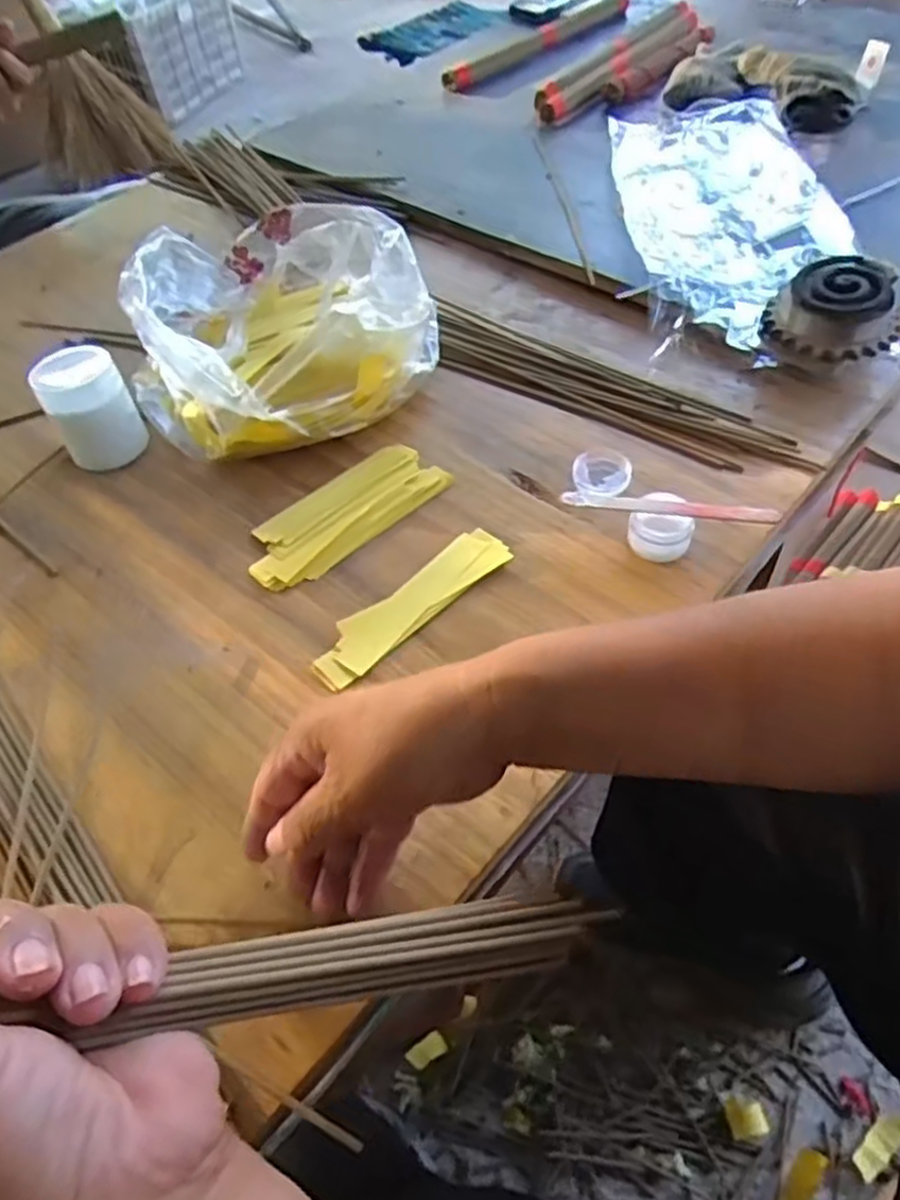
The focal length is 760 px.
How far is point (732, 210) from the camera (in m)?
0.63
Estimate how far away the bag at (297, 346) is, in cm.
56.2
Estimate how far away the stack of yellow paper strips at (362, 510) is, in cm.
49.1
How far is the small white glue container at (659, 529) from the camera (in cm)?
45.1
